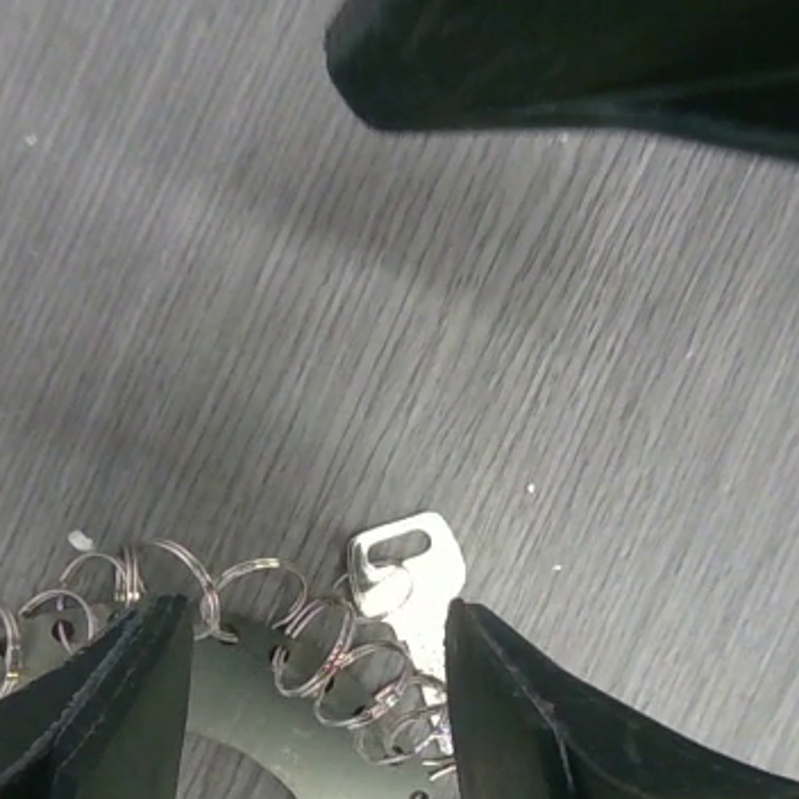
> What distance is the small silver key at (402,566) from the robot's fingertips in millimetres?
46 mm
